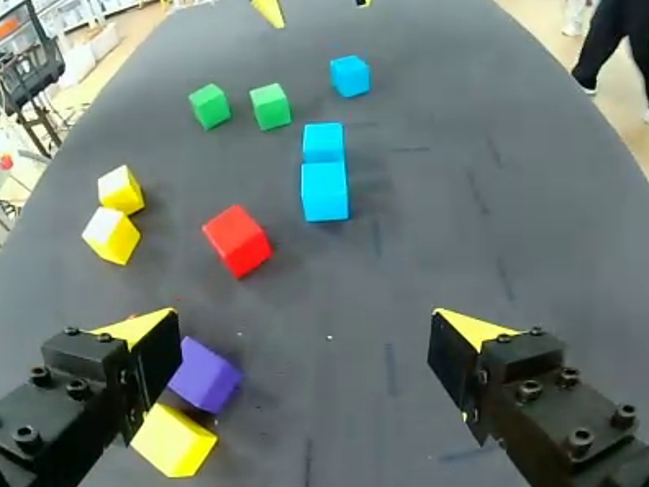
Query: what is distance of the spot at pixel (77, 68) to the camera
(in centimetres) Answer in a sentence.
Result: The spot at pixel (77, 68) appears at a camera distance of 210.3 centimeters.
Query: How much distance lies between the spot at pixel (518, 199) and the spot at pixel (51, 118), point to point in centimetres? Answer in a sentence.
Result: A straight line from the spot at pixel (518, 199) to the spot at pixel (51, 118) would be 256.3 centimeters long.
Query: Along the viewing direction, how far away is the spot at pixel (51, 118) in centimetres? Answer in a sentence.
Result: The distance between the lens and the spot at pixel (51, 118) is 167.9 centimeters.
